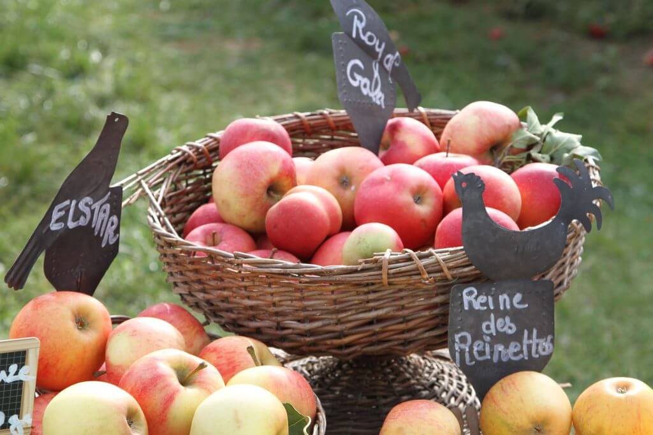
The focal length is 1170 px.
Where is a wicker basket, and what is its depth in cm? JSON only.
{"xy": [314, 291], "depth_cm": 95.2}
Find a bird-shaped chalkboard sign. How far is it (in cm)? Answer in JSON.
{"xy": [511, 293], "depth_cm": 94.8}
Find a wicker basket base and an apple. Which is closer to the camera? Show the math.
Wicker basket base: pixel (382, 386), depth ≈ 112.4 cm
Apple: pixel (94, 412), depth ≈ 81.9 cm
Depths: 81.9 < 112.4
Closer: apple
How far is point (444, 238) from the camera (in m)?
1.004
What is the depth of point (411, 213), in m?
1.050
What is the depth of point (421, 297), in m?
0.958
